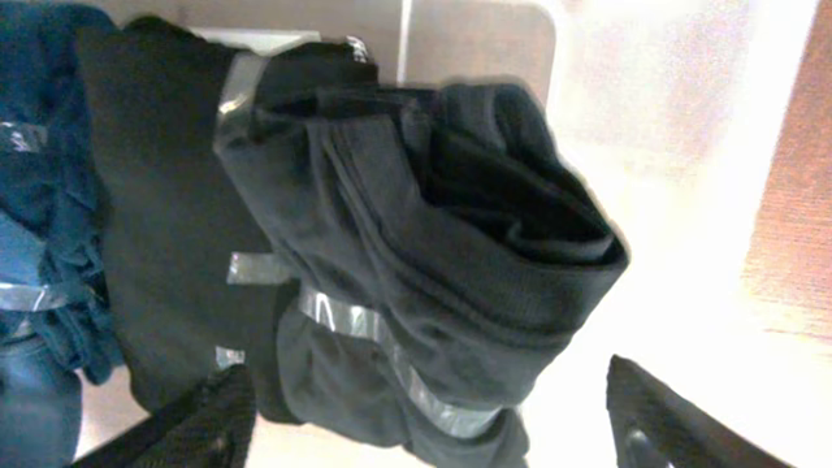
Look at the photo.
For alignment with the dark blue jeans at 39,385, the direction of travel is left.
Laterally, the black garment at 177,221 lies away from the gripper tips by 0.096 meters to the left.
Projected onto the approach axis, the distance from the fingertips to the dark blue jeans at 39,385 comes to 0.076 meters.
Viewed through the wrist-mounted camera, the black garment at 177,221 is displaced vertically from the gripper's boresight by 0.004 meters up.
Moving straight along its axis, the tool tip reaches the level of the black garment at 177,221 after 0.084 meters.
